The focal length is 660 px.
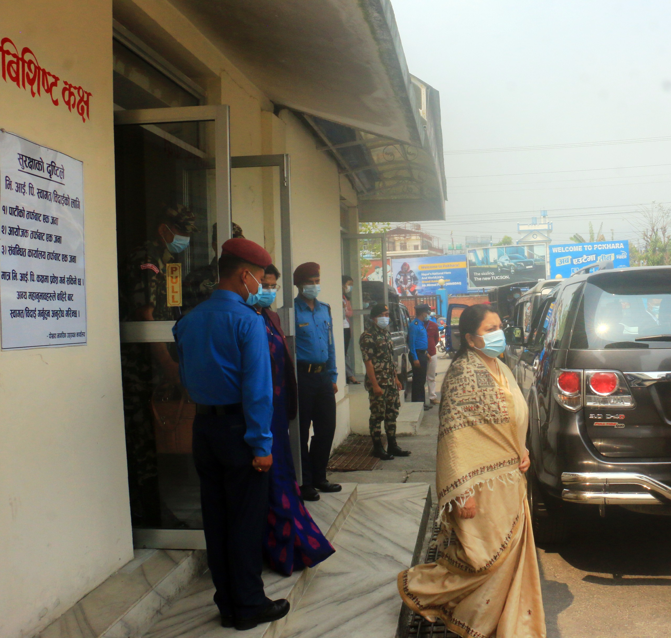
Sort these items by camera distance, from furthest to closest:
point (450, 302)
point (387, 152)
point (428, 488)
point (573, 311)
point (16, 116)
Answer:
1. point (450, 302)
2. point (387, 152)
3. point (428, 488)
4. point (573, 311)
5. point (16, 116)

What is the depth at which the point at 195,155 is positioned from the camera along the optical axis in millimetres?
3848

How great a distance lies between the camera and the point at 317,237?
819cm

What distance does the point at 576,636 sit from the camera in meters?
3.41

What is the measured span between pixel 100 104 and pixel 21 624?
246cm

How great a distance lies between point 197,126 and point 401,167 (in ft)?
21.1

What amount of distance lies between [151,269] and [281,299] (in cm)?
262

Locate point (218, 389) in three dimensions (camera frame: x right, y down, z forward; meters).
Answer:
(-0.50, 0.30, 2.83)

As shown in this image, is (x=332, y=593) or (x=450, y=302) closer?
(x=332, y=593)

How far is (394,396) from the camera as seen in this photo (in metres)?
7.60

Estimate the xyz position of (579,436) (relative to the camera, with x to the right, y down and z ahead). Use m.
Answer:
(1.46, 0.71, 3.95)

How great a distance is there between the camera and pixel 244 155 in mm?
5125

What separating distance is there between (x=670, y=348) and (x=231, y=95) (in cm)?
378

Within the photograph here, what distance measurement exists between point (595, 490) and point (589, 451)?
22 centimetres

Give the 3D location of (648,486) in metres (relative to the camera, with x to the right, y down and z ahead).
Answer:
(1.81, 0.97, 3.80)

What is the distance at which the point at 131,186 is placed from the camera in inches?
155

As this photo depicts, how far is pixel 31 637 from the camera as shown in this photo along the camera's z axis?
269 centimetres

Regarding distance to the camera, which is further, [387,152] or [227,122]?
[387,152]

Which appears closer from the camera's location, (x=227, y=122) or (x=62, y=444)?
(x=62, y=444)

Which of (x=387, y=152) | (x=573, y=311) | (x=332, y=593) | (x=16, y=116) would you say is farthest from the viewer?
(x=387, y=152)

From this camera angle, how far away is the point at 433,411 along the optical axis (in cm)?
1188

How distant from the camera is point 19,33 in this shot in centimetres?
277

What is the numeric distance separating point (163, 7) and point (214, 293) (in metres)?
2.28
